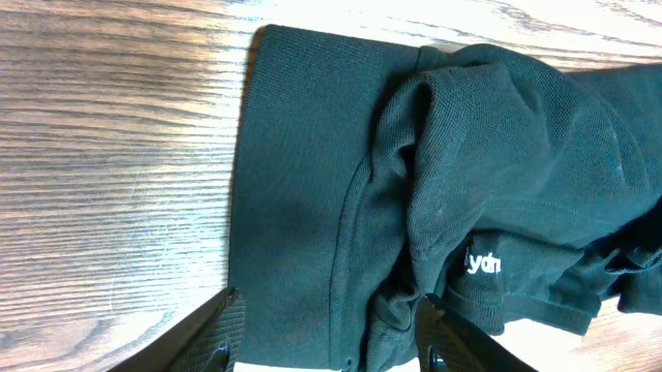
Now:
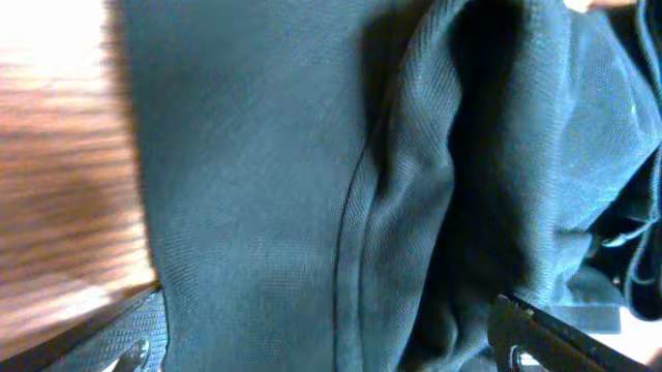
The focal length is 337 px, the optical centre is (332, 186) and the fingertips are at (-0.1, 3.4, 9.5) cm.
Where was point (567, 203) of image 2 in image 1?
[559, 223]
